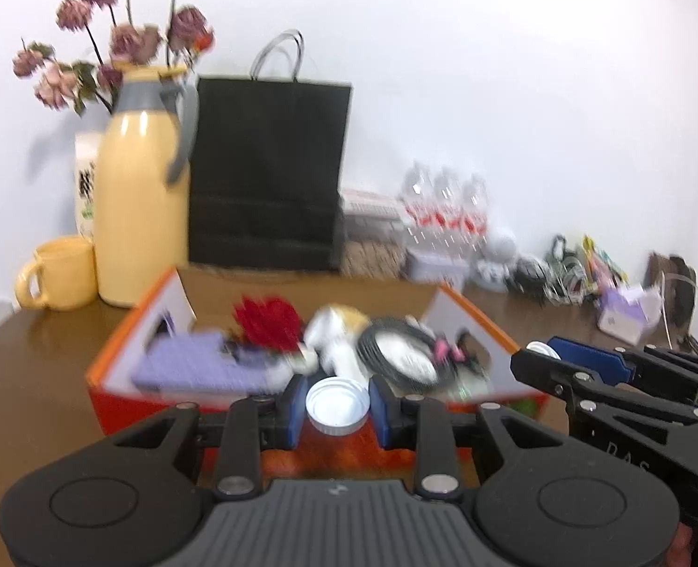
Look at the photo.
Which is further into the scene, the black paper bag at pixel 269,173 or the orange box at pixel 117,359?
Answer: The black paper bag.
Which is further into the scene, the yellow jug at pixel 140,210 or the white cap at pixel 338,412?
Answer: The yellow jug.
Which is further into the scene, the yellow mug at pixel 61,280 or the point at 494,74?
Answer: The point at 494,74.
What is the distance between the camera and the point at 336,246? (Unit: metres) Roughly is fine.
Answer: 0.61 m.
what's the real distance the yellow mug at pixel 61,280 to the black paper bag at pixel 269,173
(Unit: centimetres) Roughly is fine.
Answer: 35 cm.
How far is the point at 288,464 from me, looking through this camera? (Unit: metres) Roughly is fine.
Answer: 0.20 m.
